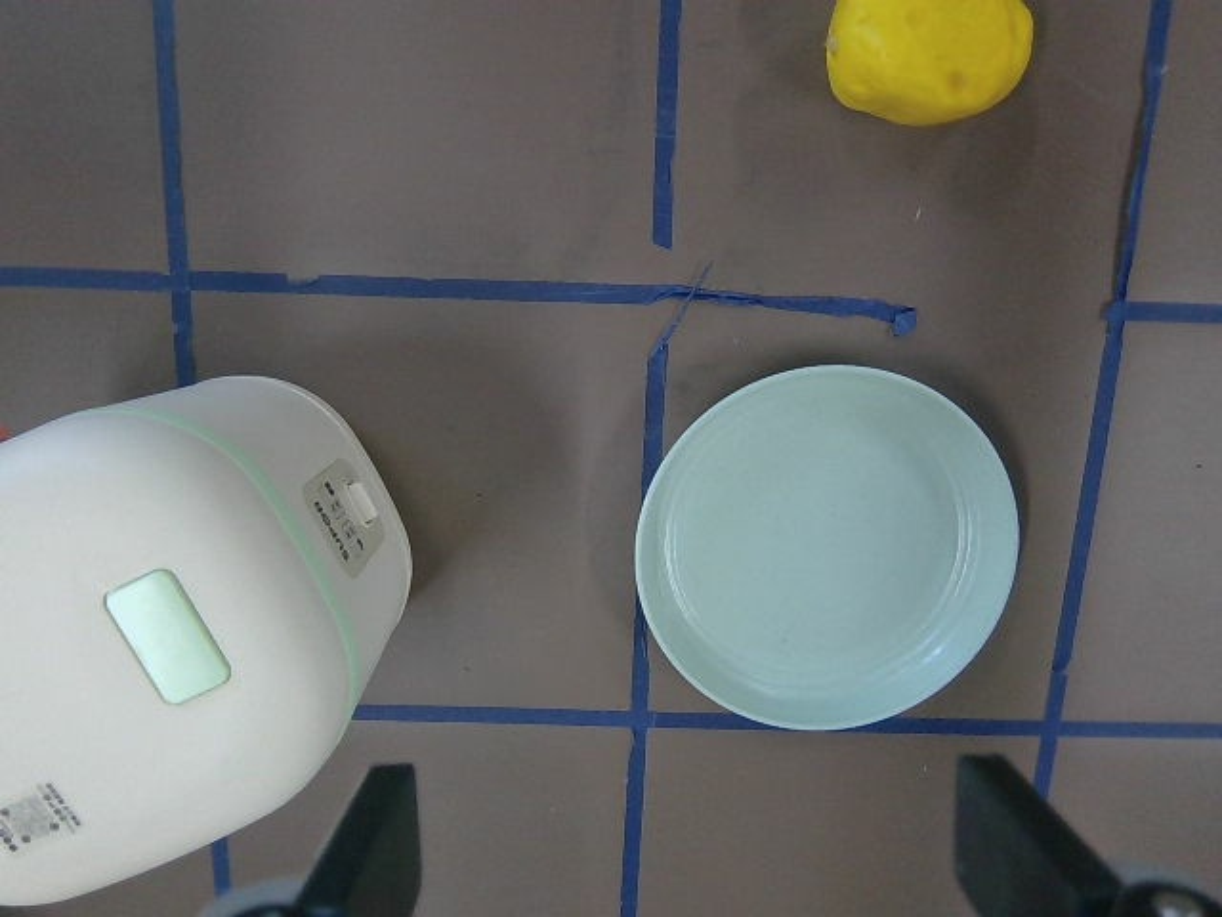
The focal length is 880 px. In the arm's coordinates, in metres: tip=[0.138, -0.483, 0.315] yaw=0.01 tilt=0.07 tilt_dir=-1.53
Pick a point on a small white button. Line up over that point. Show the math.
Small white button: pixel (358, 503)
Going straight down, the gripper lands at: (637, 469)
Error right in the image ≈ -0.127 m
Error up in the image ≈ 0.001 m
Image right, in the arm's axes = (cos(yaw), sin(yaw)) = (cos(0.01), sin(0.01)) = (1.000, 0.010)
Image up, in the arm's axes = (-sin(yaw), cos(yaw)) = (-0.010, 1.000)
Move = error right × image right + error up × image up = -0.127 × (1.000, 0.010) + 0.001 × (-0.010, 1.000) = (-0.127, 0.000) m
New position = tip + move = (0.138, -0.483) + (-0.127, 0.000) = (0.011, -0.483) m
Distance to move = √((-0.127)² + 0.000²) = 0.127 m
Lined up before moving (within 0.02 m)? 0.127 ≥ 0.02, so no
